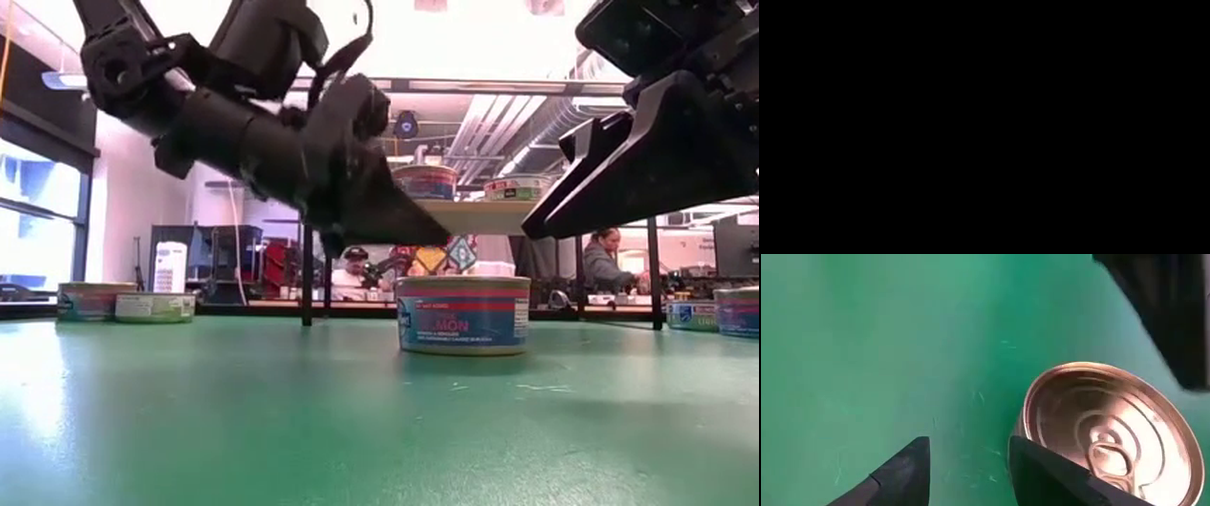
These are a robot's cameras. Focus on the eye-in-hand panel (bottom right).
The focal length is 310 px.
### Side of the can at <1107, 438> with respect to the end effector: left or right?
right

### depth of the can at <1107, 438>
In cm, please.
15.9

